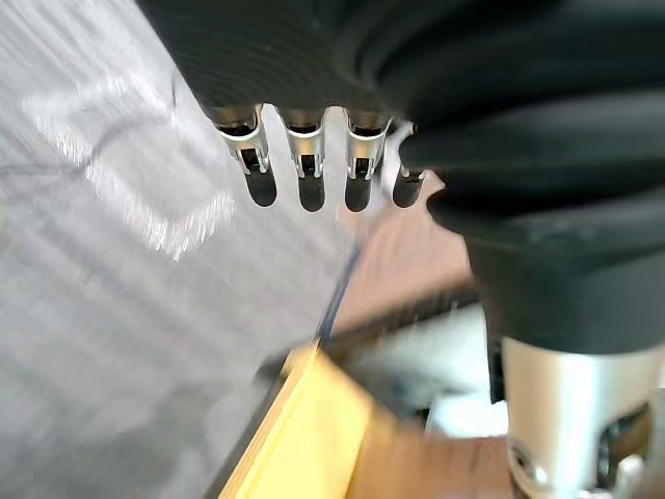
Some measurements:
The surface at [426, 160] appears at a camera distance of 6.5 centimeters.
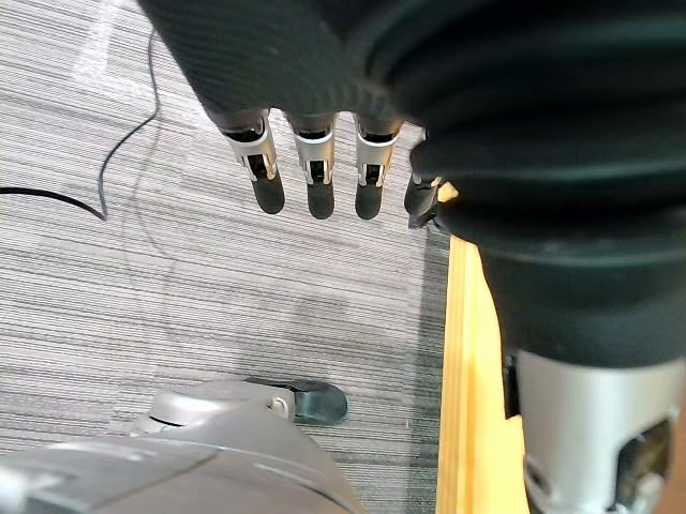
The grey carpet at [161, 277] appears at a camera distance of 55.3 centimeters.
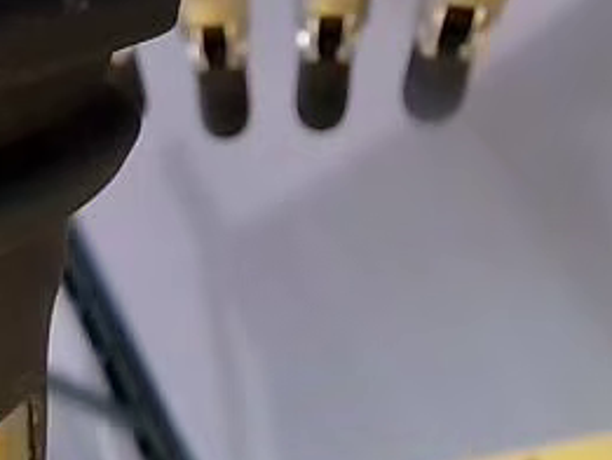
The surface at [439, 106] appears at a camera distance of 18.0 centimeters.
